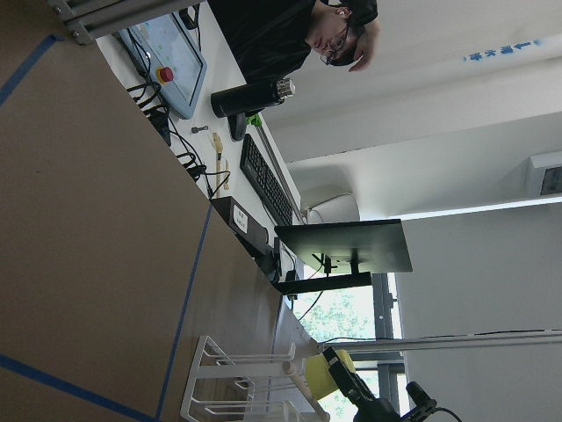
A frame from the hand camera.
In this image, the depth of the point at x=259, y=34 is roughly 4.6 feet.
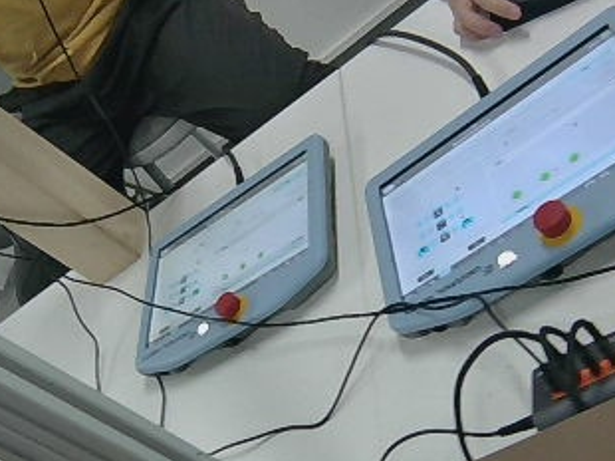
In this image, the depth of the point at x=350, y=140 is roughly 3.5 feet.
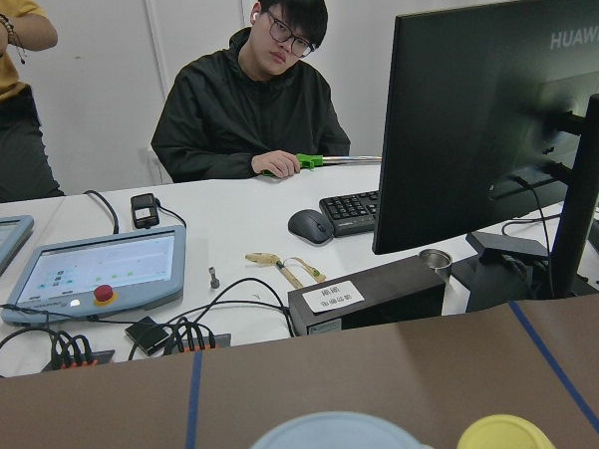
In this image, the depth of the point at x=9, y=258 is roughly 3.0 feet.
